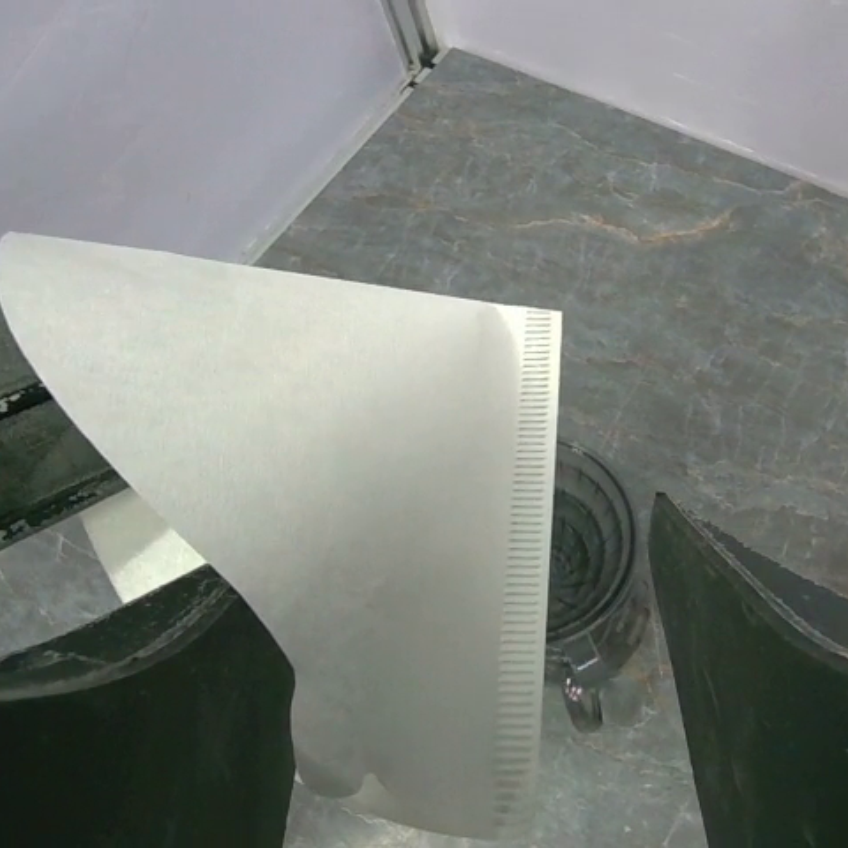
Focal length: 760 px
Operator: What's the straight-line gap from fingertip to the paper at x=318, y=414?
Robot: about 39 millimetres
